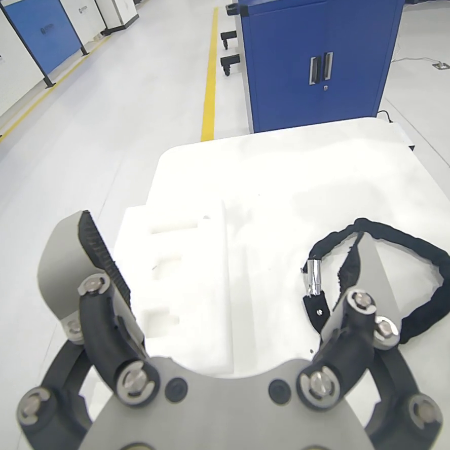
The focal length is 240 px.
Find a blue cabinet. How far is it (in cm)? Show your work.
Pixel: (318, 49)
Edge pixels: (241, 58), (396, 36)
Span in the image = √((396 − 241)² + (58 − 36)²) = 157 px
Physical span ≈ 63.7 cm
Distance = focal length × physical span / span in the image = 240 × 63.7 / 157 = 97.4 cm
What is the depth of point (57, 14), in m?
3.479
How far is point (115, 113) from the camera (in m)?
2.365
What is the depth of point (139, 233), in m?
0.458
